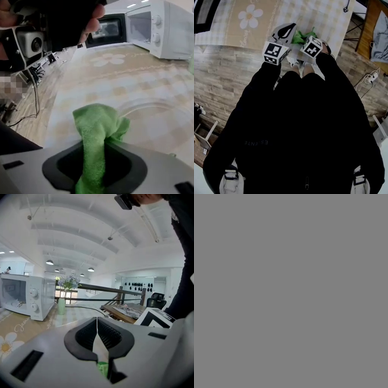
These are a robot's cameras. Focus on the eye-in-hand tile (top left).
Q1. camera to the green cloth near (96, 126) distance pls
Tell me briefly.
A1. Somewhere near 9.5 cm.

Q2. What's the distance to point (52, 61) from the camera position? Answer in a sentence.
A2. I'd estimate 373.1 cm.

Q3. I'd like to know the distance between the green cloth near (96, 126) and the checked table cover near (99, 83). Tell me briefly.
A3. Estimated: 16.1 cm.

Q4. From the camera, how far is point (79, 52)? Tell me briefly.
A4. About 59.7 cm.

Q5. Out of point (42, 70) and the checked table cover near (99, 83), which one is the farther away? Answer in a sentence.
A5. Point (42, 70) lies farther out.

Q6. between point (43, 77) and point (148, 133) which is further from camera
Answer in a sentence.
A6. Point (43, 77) sits farther back.

